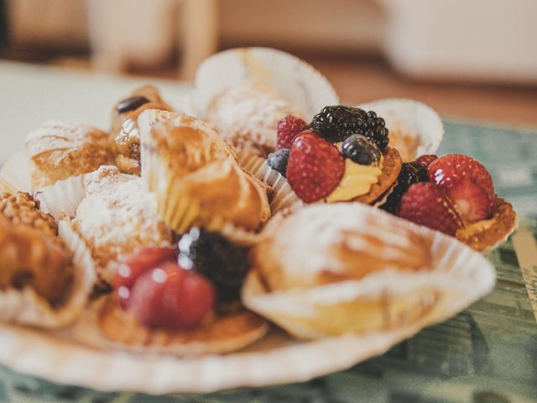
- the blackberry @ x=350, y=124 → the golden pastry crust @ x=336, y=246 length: 7.1 centimeters
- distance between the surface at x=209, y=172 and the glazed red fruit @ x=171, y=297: 5.3 centimeters
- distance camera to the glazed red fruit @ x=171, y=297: 24.1 centimeters
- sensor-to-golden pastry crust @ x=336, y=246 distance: 25.6 centimeters
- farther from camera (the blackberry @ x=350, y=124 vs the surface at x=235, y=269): the blackberry @ x=350, y=124
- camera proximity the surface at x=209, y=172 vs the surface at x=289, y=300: the surface at x=289, y=300
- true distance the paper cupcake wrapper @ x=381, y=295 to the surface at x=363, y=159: 7.4 centimeters
